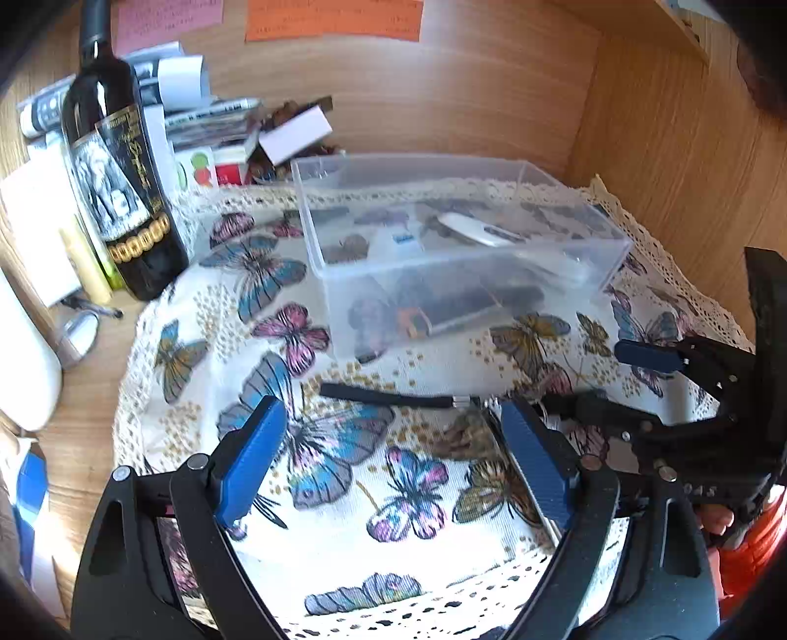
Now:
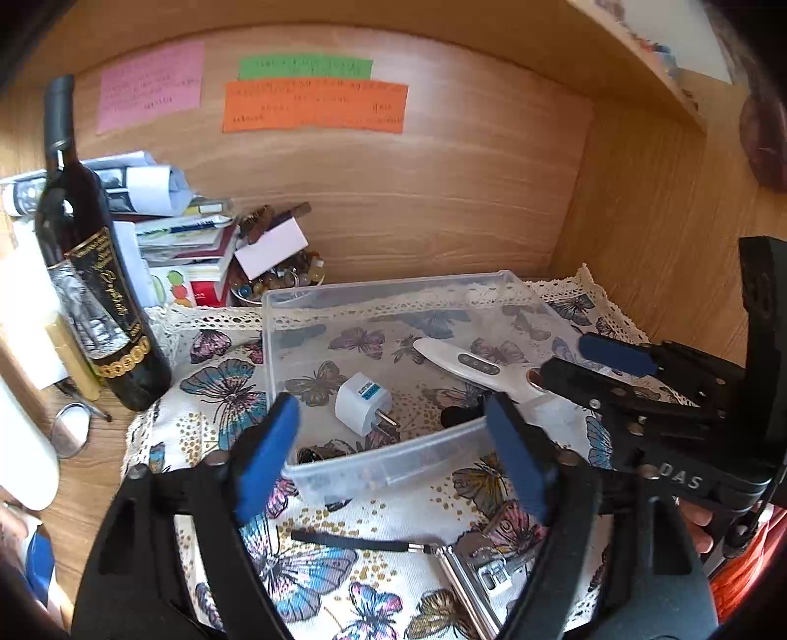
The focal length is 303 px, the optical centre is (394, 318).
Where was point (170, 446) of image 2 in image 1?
[185, 321]
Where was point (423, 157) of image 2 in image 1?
[439, 64]
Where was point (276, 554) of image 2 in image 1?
[299, 418]
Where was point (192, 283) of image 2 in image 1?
[216, 167]
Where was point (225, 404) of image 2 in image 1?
[247, 273]
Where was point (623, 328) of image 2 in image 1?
[638, 236]
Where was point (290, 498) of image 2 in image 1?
[317, 354]
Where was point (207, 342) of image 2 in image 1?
[229, 225]
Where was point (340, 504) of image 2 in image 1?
[372, 355]
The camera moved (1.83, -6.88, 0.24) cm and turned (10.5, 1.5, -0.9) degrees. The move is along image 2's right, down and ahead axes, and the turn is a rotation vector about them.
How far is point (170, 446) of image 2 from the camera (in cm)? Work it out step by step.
Match in image 1: (185, 321)
Lens distortion: too large to triangulate
Depth ≈ 17.6 cm
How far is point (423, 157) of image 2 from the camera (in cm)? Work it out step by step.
Match in image 1: (439, 64)
Lens distortion: too large to triangulate
Depth ≈ 33.9 cm
